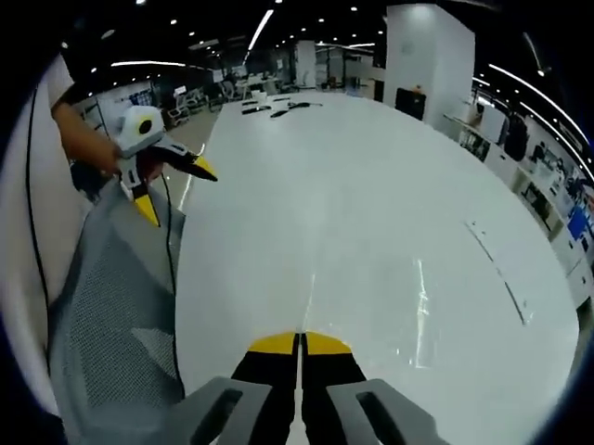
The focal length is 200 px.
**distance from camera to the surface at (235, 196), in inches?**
around 15.0 inches

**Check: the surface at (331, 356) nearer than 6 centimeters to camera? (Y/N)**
N

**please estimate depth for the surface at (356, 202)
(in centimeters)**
around 35.7 centimeters

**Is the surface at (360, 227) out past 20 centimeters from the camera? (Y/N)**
Y

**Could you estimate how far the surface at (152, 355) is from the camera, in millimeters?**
around 163 millimeters

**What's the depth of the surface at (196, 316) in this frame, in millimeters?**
around 223 millimeters

